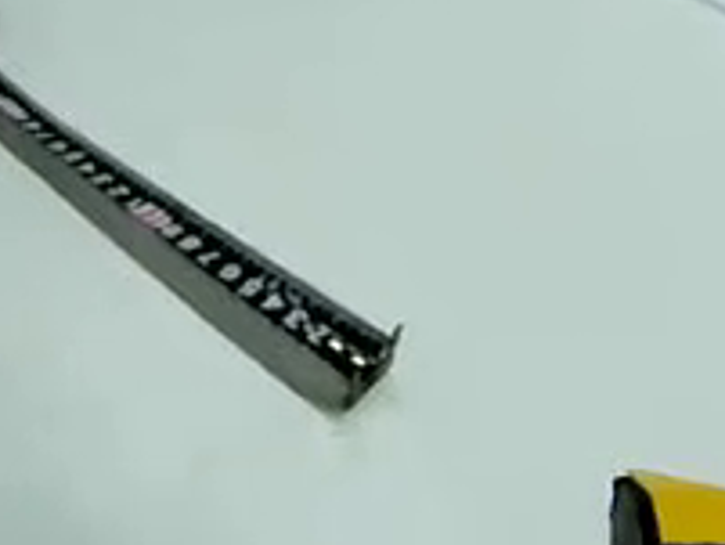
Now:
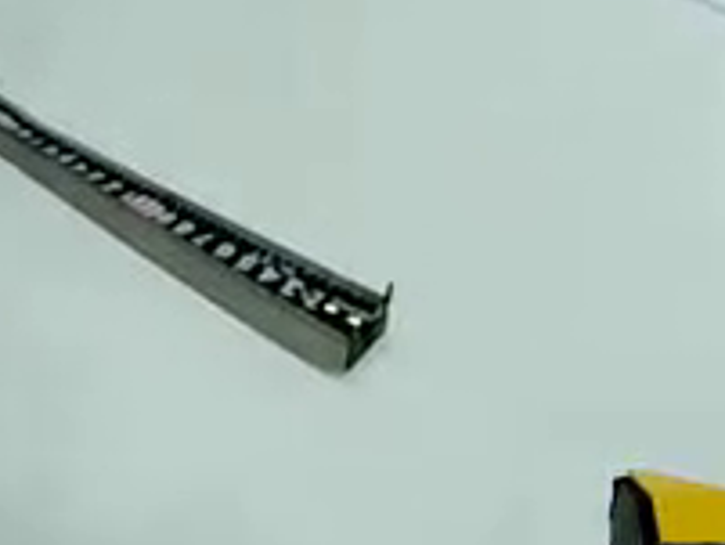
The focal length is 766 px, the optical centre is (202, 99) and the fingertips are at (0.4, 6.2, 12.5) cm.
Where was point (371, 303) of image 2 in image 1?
[376, 343]
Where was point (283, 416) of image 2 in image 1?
[281, 453]
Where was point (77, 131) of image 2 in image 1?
[86, 127]
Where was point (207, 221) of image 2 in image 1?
[214, 238]
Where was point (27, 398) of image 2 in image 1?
[17, 413]
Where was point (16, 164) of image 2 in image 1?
[22, 158]
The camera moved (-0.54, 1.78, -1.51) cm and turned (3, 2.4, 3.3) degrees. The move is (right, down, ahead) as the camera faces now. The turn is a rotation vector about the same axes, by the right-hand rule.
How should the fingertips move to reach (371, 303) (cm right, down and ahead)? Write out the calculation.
Match in image 1: (376, 343)
Lens distortion: large, but it has little effect on this depth
Without the rotation = (376, 343) rotated by (-3, -2.4, -3.3) degrees = (360, 376)
Disparity in y = 376 - 303 = 73 px
Pixels from centre = 376 - 99 = 277 px
Depth = (focal length · move down - pixels from centre · move ahead) / disparity = (766 · 1.78 - 277 · (-1.51)) / 73 = (1363.48 - (-418.27)) / 73 = 1781.75 / 73 = 24.4 cm
Right of the camera ≈ 5.6 cm
Down from the camera ≈ 6.8 cm
From the fingertips = (right, down, depth) - fingertips = (5.6, 6.8, 24.4) - (0.4, 6.2, 12.5) = (5.2, 0.6, 11.9) cm
Between the fingers? no
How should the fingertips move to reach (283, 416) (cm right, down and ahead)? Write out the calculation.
Match in image 1: (281, 453)
Lens distortion: too large to triangulate
Depth by eye ≈ 21.6 cm
Right of the camera ≈ 2.4 cm
Down from the camera ≈ 9.5 cm
From the fingertips = (right, down, depth) - fingertips = (2.4, 9.5, 21.6) - (0.4, 6.2, 12.5) = (2.0, 3.3, 9.1) cm
Between the fingers? no
